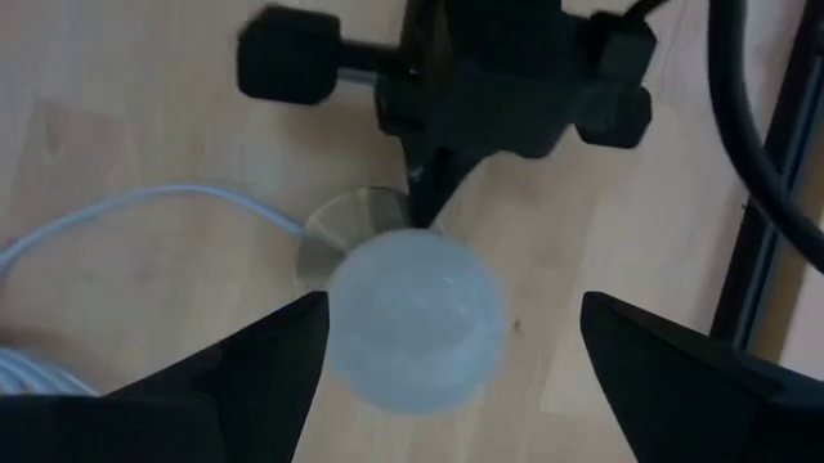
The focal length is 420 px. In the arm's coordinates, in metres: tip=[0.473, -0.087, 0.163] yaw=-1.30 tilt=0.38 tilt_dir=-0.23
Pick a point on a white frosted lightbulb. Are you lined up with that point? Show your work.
White frosted lightbulb: at (412, 320)
Where the gripper would land: (435, 290)
Error right in the image ≈ -0.008 m
Error up in the image ≈ -0.009 m
Image right, in the arm's axes = (cos(yaw), sin(yaw)) = (cos(-1.30), sin(-1.30)) = (0.267, -0.964)
Image up, in the arm's axes = (-sin(yaw), cos(yaw)) = (0.964, 0.267)
Move = error right × image right + error up × image up = -0.008 × (0.267, -0.964) + (-0.009) × (0.964, 0.267) = (-0.011, 0.005) m
Goal = tip + move = (0.473, -0.087) + (-0.011, 0.005) = (0.462, -0.082) m
Distance to move = √((-0.011)² + 0.005²) = 0.012 m
Lined up (within 0.02 m)? 0.012 < 0.02, so yes
